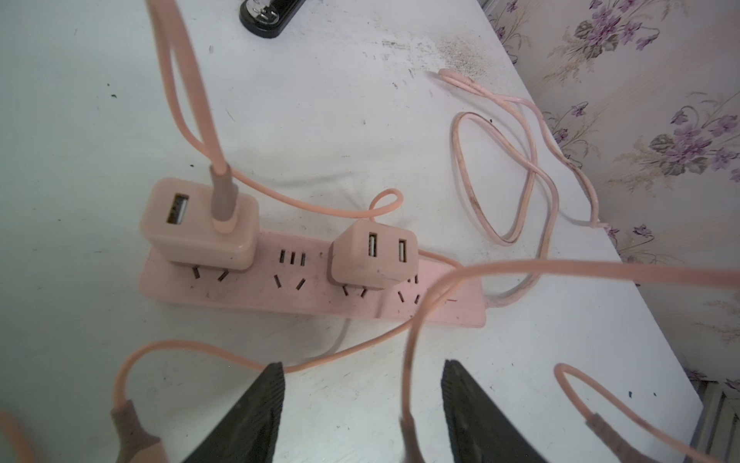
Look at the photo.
My fingers vs the pink power strip at [283, 283]: how far apart, left to right? Round it.
5cm left

What's the camera's distance to the pink power strip at [283, 283]? Round it.
15cm

